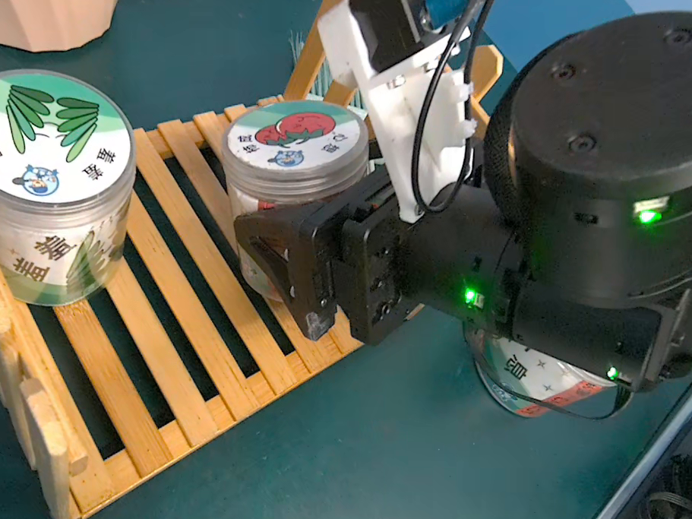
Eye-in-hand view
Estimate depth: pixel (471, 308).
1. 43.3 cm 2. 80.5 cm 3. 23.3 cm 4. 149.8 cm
3. 23.3 cm
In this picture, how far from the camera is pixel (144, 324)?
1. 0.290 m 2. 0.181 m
1. 0.290 m
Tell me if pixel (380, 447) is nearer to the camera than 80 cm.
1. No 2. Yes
2. Yes
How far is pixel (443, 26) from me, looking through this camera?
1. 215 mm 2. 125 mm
1. 215 mm
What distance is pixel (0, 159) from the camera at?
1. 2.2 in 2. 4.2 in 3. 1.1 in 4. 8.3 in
4. 8.3 in
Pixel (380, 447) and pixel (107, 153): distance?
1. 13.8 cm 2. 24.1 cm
2. 24.1 cm
